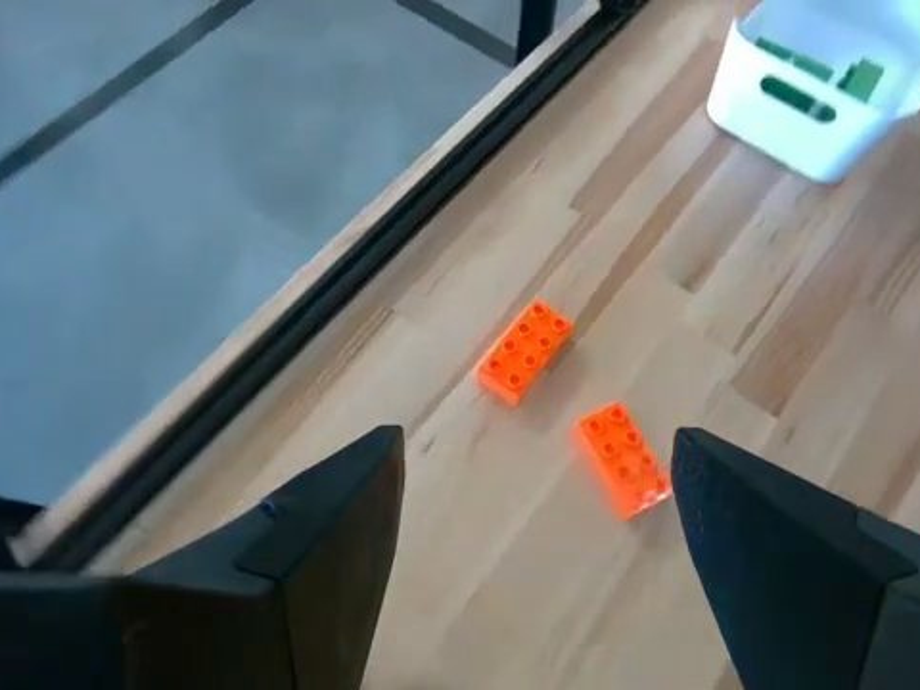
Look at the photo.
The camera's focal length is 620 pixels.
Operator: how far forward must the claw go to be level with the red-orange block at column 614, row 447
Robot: About 23.3 cm, forward only.
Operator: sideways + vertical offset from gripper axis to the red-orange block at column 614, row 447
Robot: The gripper should go 6.1 cm right and 12.6 cm down.
